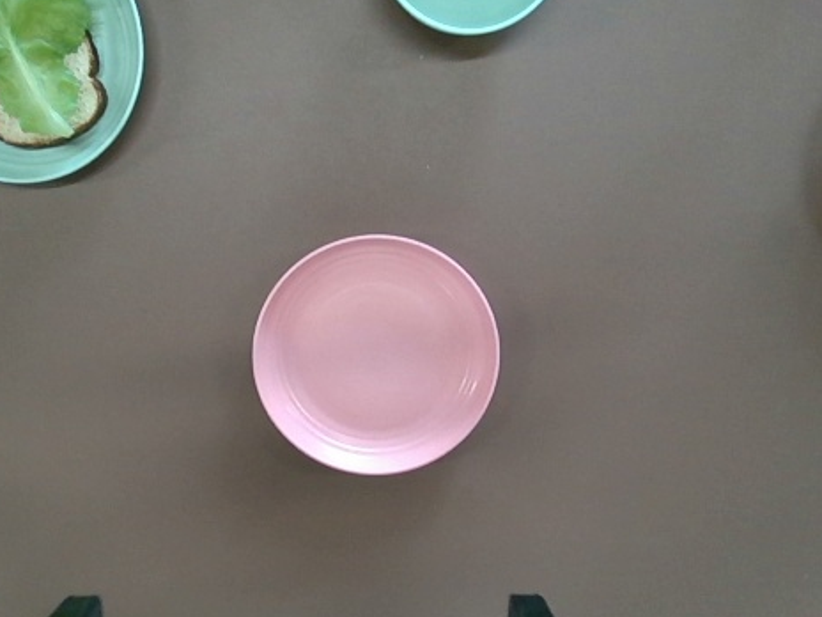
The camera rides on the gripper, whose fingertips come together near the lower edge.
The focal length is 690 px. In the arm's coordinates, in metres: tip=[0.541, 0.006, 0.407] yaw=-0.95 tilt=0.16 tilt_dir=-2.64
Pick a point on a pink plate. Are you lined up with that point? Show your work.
Pink plate: at (374, 353)
Where the gripper would land: (346, 303)
Gap right in the picture ≈ 0.023 m
Gap up in the picture ≈ -0.042 m
Picture right, in the arm's axes = (cos(yaw), sin(yaw)) = (cos(-0.95), sin(-0.95)) = (0.582, -0.813)
Picture up, in the arm's axes = (-sin(yaw), cos(yaw)) = (0.813, 0.582)
Move = gap right · picture right + gap up · picture up = 0.023 · (0.582, -0.813) + (-0.042) · (0.813, 0.582) = (-0.021, -0.043) m
New position = tip + move = (0.541, 0.006) + (-0.021, -0.043) = (0.520, -0.037) m
Distance to move = √((-0.021)² + (-0.043)²) = 0.048 m
Lined up (within 0.02 m)? 0.048 ≥ 0.02, so no
